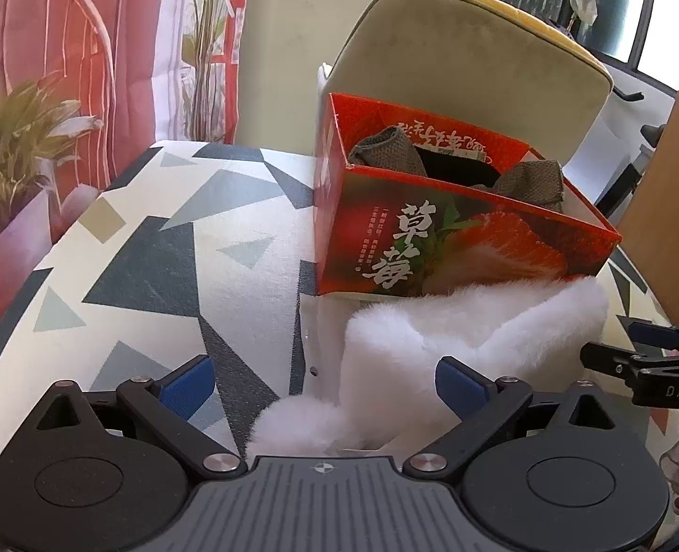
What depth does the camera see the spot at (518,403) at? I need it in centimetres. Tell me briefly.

Measured from the camera, the spot at (518,403) is 8.1 cm away.

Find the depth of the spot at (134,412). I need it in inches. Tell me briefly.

The camera is separated from the spot at (134,412) by 2.9 in.

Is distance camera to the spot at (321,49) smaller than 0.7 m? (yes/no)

no

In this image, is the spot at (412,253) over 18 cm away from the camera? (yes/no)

yes

